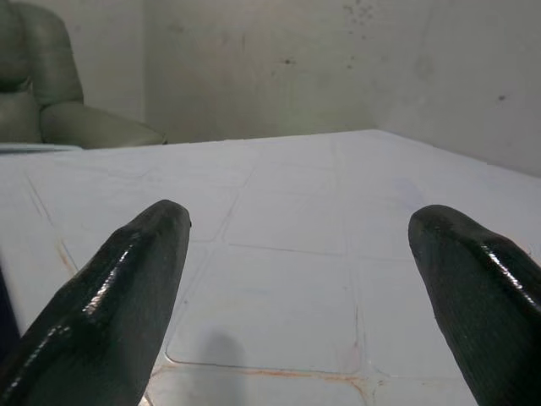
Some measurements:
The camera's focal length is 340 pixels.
The distance from the camera to the surface at (430, 277) is 9 cm.
Measured from the camera, the surface at (310, 310) is 21 cm away.
The segment joining the surface at (259, 178) and the surface at (117, 309) has a length of 36 cm.
Seen from the camera, the surface at (259, 178) lies at a depth of 42 cm.
The actual distance between the surface at (430, 277) and the surface at (57, 267) is close to 22 cm.
Between the surface at (117, 309) and the surface at (115, 191), the object deeper in the scene is the surface at (115, 191).
